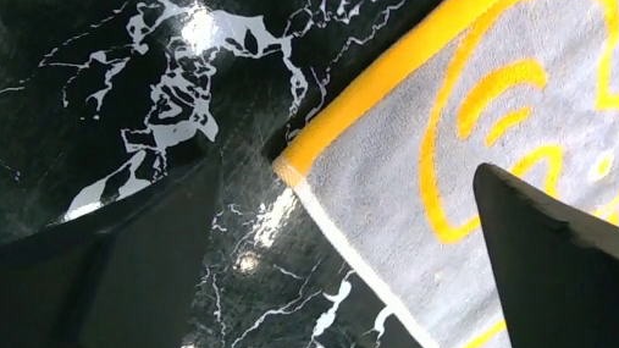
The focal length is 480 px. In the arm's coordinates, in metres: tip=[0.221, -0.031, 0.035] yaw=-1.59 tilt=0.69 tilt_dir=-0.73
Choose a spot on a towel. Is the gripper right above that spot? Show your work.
Towel: at (565, 70)
Where the gripper would land: (313, 143)
Offset right in the picture ≈ 0.132 m
Offset up in the picture ≈ 0.012 m
Picture right, in the arm's axes = (cos(yaw), sin(yaw)) = (cos(-1.59), sin(-1.59)) = (-0.019, -1.000)
Picture up, in the arm's axes = (-sin(yaw), cos(yaw)) = (1.000, -0.019)
Move = offset right * picture right + offset up * picture up = 0.132 * (-0.019, -1.000) + 0.012 * (1.000, -0.019) = (0.009, -0.132) m
Goal = tip + move = (0.221, -0.031) + (0.009, -0.132) = (0.230, -0.163) m
Distance to move = sqrt(0.009^2 + (-0.132)^2) = 0.132 m
Lined up (within 0.02 m)? 0.132 >= 0.02, so no
